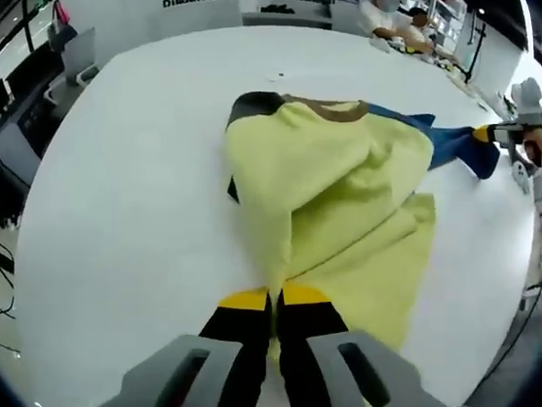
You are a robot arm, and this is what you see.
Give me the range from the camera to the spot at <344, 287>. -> 0.124 metres
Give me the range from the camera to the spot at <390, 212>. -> 0.143 metres
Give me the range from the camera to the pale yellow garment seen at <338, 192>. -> 0.145 metres
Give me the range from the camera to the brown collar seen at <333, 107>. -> 0.242 metres
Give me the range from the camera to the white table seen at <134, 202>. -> 0.169 metres
